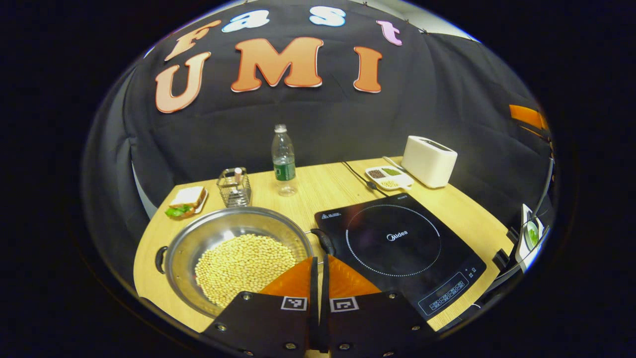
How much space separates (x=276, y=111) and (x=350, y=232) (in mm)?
570

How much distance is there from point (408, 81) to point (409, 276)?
859mm

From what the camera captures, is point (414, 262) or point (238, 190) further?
point (238, 190)

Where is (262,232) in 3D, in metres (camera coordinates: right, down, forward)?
(-0.119, 0.124, 0.313)

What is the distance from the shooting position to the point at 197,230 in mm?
255

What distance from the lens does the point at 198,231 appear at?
0.843ft

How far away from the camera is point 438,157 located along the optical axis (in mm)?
413

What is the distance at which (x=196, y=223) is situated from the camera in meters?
0.257

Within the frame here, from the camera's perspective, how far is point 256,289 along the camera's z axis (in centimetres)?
20.2

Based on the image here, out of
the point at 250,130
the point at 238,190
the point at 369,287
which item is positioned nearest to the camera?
the point at 369,287

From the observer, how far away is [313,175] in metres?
0.597

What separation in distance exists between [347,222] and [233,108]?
0.632 m

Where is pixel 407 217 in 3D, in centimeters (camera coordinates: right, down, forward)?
(20.0, 8.8, 30.9)

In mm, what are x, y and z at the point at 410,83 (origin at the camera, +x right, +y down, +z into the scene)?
(456, -553, 532)

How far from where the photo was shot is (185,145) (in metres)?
0.536

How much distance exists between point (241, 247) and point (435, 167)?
2.047ft

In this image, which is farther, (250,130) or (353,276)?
(250,130)

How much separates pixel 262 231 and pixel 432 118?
0.950 metres

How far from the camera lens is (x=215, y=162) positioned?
24.85 inches

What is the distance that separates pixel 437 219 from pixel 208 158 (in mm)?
887

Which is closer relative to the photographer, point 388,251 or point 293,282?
point 293,282

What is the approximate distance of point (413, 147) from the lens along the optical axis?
0.515 m

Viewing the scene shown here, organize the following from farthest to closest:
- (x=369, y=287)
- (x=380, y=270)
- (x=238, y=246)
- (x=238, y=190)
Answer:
(x=238, y=190) > (x=238, y=246) > (x=380, y=270) > (x=369, y=287)
